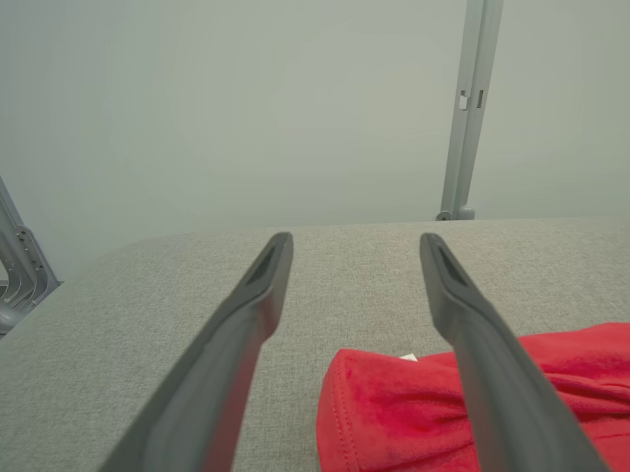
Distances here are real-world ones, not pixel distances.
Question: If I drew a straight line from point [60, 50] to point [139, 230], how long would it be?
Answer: distance from point [60, 50] to point [139, 230] is roughly 38.2 centimeters

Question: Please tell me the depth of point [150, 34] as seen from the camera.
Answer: The scene depth at point [150, 34] is 58.2 centimeters.

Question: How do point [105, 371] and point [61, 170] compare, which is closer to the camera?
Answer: Weighing point [105, 371] against point [61, 170] for camera distance, the nearer is point [105, 371].

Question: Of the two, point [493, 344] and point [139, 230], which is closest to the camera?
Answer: Of point [493, 344] and point [139, 230], the lower depth value goes to point [493, 344].

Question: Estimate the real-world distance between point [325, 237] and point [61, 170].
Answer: Between point [325, 237] and point [61, 170], the distance is 65.7 centimeters.

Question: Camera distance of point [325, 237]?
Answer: Seen from the camera, point [325, 237] lies at a depth of 40.3 centimeters.

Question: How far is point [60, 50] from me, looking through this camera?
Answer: Point [60, 50] sits 60.1 centimeters from the camera.

